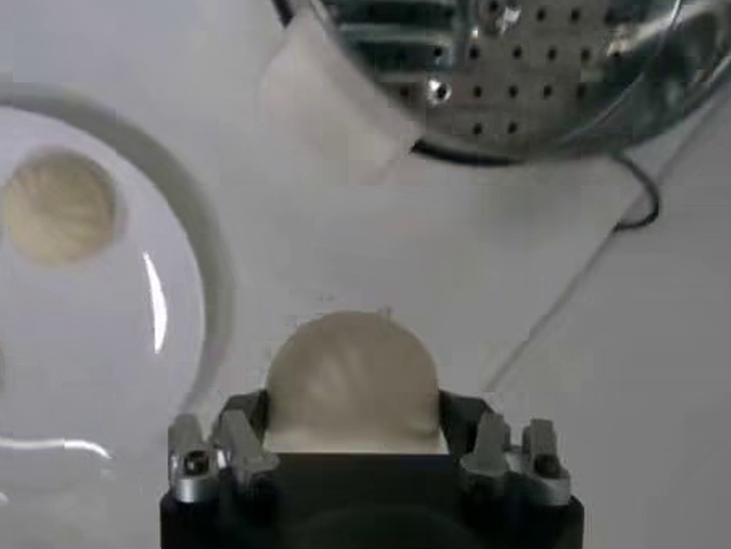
point [712, 475] distance from lens: 64cm
point [323, 546] camera distance: 13cm
measured distance point [15, 420] to point [555, 173]: 54cm
